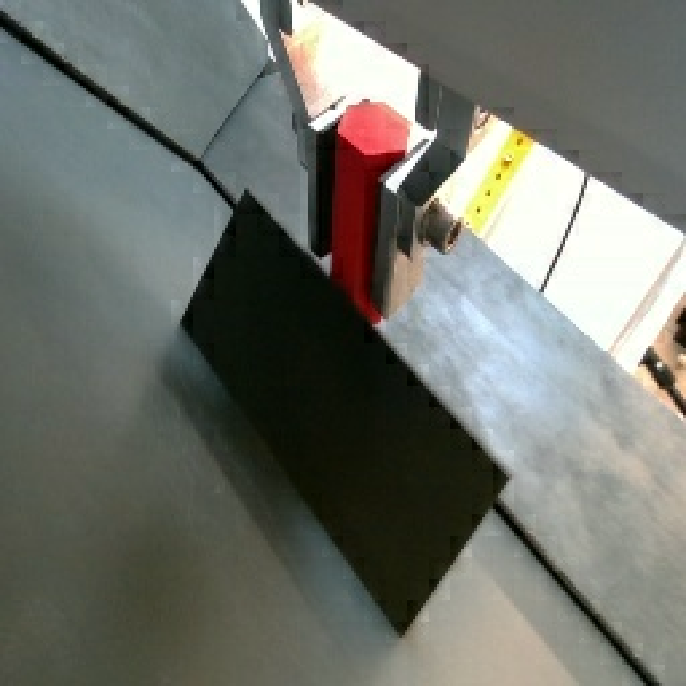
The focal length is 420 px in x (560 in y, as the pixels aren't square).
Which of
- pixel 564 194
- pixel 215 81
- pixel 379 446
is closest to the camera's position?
pixel 379 446

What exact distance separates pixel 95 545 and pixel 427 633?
0.336ft

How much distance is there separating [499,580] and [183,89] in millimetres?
455

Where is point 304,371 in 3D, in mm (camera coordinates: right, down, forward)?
(-10, 6, 143)

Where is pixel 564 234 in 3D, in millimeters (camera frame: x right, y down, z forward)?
(271, -99, 492)

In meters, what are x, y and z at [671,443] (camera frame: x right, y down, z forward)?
(0.303, 0.066, 0.374)

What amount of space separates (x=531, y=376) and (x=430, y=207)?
32.7cm

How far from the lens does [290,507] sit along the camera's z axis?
0.428ft

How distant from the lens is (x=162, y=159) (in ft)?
1.238

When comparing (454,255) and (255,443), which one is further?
(454,255)

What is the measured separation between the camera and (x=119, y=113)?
38.7cm

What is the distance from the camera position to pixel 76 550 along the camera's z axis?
7.3cm

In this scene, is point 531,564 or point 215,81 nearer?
point 531,564

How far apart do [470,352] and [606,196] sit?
28.2cm

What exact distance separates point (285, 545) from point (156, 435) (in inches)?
1.62

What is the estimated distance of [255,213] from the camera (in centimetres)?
15.2

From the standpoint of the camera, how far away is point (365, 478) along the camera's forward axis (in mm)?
132

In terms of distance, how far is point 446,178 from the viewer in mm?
102

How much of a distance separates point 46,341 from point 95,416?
0.022m

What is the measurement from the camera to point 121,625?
0.069 meters

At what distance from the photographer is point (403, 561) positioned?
0.125 metres

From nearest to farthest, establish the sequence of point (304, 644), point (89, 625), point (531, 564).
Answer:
1. point (89, 625)
2. point (304, 644)
3. point (531, 564)

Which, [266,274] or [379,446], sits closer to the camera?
[379,446]
